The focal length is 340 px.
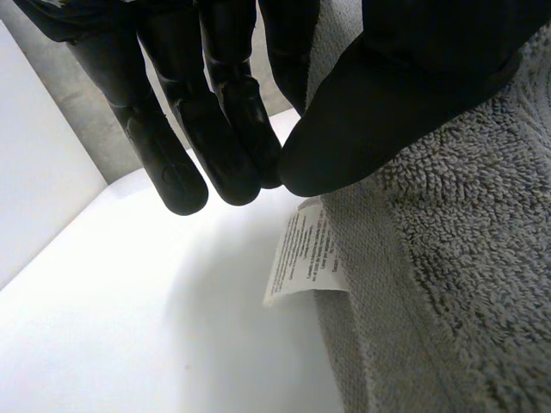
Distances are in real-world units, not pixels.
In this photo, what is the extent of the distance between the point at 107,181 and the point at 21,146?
0.522ft

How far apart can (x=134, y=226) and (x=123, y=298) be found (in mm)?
118

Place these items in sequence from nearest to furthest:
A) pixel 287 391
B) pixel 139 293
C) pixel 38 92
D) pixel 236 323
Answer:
pixel 287 391
pixel 236 323
pixel 139 293
pixel 38 92

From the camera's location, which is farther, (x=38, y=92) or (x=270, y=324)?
(x=38, y=92)

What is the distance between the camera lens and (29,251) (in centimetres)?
34.6

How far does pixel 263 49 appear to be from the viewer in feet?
1.612

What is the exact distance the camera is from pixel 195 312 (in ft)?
0.520

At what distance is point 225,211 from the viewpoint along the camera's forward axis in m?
0.253

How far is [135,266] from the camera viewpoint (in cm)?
22.9

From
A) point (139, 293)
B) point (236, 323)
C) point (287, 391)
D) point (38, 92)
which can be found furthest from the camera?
point (38, 92)

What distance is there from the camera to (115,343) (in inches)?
6.32

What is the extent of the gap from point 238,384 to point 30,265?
0.310 m

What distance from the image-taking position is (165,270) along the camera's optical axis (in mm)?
207

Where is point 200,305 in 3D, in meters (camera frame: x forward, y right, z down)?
(0.163, -0.037, 0.046)

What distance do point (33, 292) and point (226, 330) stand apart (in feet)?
0.680

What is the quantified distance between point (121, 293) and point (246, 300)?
3.71 inches

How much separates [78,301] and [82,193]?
302 millimetres

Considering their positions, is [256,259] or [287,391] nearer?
[287,391]

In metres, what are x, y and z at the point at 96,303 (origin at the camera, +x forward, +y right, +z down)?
(0.203, -0.109, 0.057)

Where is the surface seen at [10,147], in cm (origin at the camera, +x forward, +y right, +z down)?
(38.0, -30.2, -7.0)

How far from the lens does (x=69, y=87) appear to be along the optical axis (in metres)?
0.493

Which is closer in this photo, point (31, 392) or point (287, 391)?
point (287, 391)

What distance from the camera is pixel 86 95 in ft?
1.640
